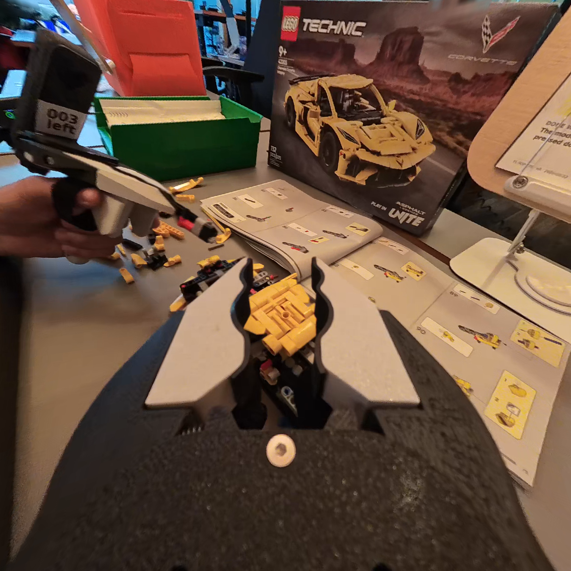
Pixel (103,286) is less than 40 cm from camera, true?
Yes.
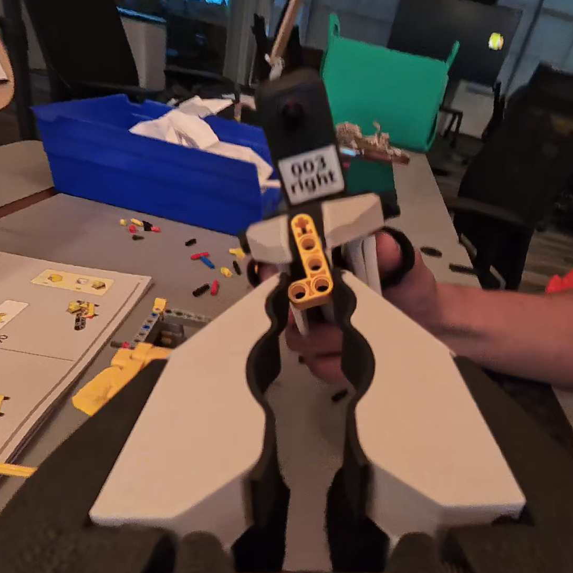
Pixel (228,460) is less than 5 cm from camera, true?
No.
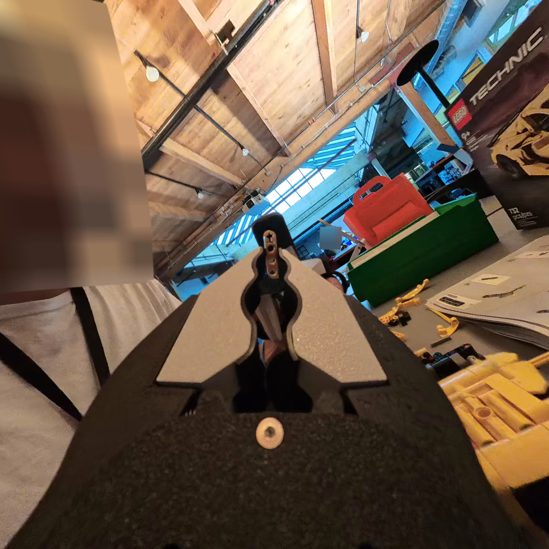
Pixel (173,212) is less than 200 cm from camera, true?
No.
